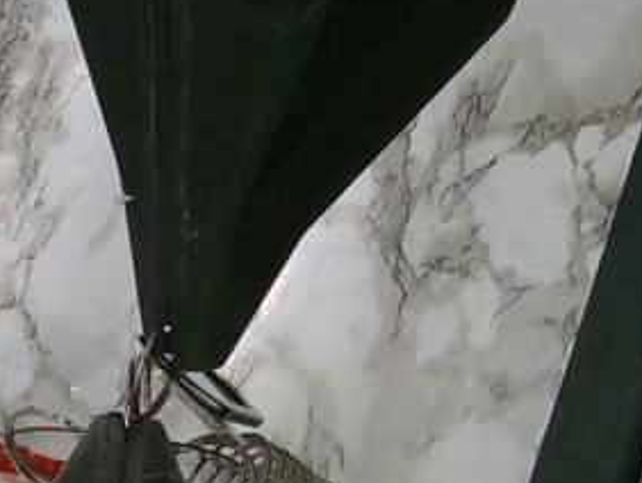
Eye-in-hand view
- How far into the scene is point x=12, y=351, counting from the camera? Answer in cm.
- 33.3 cm
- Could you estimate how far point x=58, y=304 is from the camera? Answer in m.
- 0.341 m
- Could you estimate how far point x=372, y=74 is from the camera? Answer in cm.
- 12.8 cm
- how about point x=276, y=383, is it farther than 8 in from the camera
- yep
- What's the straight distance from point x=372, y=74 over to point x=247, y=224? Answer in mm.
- 27 mm
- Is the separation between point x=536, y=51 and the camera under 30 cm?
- nope
